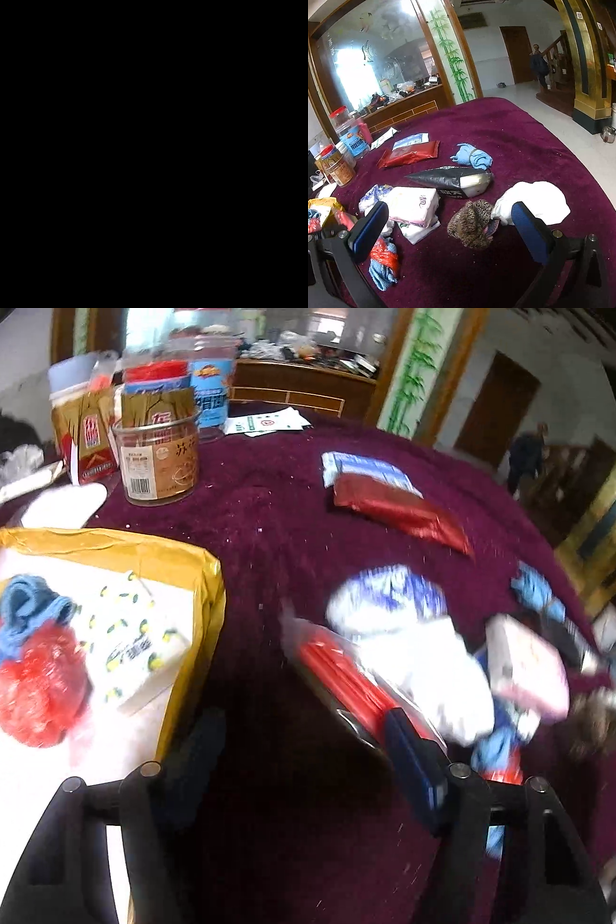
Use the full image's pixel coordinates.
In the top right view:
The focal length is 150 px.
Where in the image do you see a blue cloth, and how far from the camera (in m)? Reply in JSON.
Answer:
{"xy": [383, 263], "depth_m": 0.122}

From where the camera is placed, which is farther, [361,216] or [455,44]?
[455,44]

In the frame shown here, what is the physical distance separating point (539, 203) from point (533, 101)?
9.657ft

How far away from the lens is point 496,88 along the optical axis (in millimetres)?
3952

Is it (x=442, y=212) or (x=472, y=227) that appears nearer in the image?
(x=472, y=227)

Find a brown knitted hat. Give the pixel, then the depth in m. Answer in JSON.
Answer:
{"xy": [471, 224], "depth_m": 0.106}

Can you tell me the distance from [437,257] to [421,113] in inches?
45.97

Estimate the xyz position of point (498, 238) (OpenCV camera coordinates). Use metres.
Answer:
(0.047, 0.101, 0.151)

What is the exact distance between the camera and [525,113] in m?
0.42

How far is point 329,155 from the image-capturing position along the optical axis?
0.30 m

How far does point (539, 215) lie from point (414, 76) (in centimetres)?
135.0

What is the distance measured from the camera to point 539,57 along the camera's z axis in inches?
81.19

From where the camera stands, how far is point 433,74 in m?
1.12

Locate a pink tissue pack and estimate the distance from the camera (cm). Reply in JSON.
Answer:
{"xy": [415, 203], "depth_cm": 17.4}

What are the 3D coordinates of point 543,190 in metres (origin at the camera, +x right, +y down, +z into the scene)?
(0.098, 0.042, 0.149)

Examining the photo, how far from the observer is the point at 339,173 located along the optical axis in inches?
12.86

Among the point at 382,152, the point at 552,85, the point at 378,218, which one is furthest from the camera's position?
the point at 552,85

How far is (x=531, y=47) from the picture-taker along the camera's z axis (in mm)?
3336

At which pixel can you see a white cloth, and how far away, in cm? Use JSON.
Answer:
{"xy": [538, 201], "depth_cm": 14.2}

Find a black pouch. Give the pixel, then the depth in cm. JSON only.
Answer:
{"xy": [448, 180], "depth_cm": 19.1}

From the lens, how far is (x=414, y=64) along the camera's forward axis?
106.8 cm

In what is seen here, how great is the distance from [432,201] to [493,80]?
14.634ft

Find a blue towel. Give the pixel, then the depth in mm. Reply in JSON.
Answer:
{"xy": [474, 156], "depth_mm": 253}
